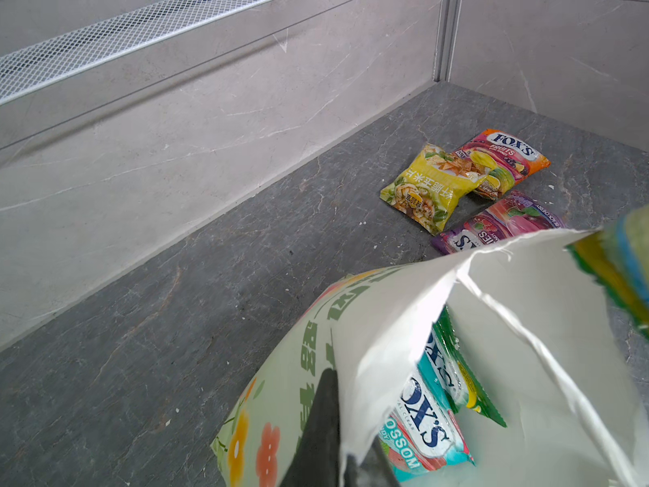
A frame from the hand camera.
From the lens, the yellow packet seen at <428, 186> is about 44.1 centimeters away.
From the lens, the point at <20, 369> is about 44.0 centimeters away.
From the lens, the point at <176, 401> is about 36.9 centimeters away.
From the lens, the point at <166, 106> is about 43.0 centimeters away.
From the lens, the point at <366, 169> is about 55.4 centimeters away.
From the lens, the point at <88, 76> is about 36.6 centimeters away.
